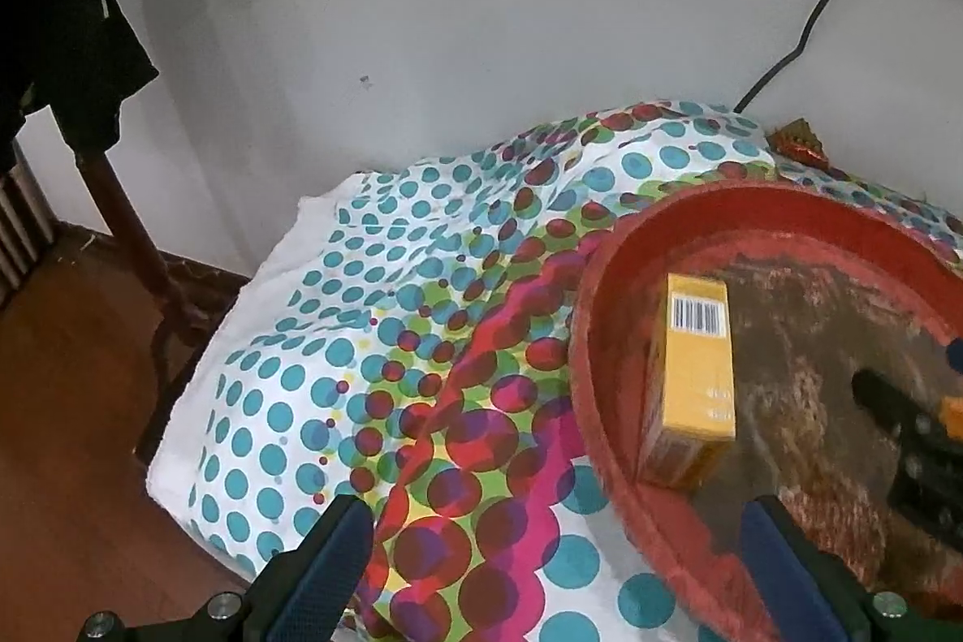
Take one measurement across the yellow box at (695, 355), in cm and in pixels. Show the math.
Physical span: about 9.2 cm
Opposite edges: (682, 488), (703, 278)
Span in pixels = sqrt((703 - 682)^2 + (488 - 278)^2) = 211 px
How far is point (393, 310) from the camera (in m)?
0.40
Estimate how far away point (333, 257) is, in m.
0.53
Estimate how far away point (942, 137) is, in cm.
34.6
